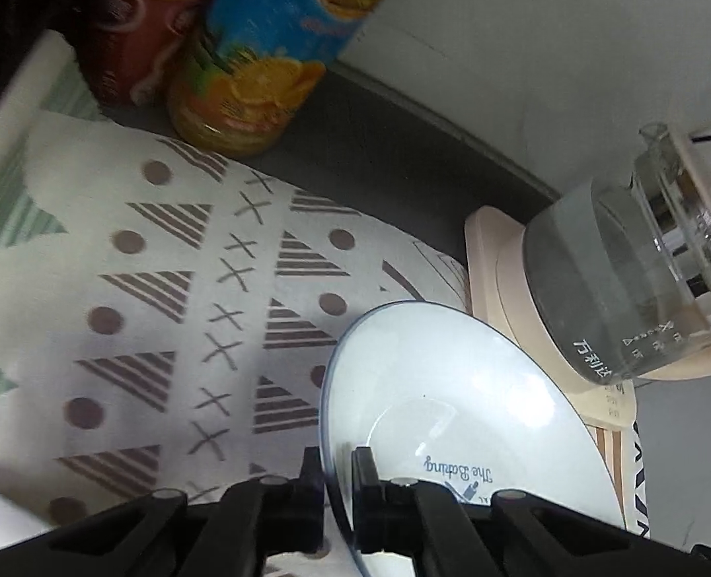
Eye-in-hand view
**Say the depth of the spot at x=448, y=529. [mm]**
79 mm

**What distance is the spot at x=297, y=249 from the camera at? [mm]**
290 mm

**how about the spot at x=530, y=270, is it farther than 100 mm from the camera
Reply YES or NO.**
YES

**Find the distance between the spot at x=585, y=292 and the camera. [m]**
0.289 m

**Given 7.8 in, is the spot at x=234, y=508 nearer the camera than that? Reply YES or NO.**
YES

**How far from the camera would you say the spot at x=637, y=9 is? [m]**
0.260 m

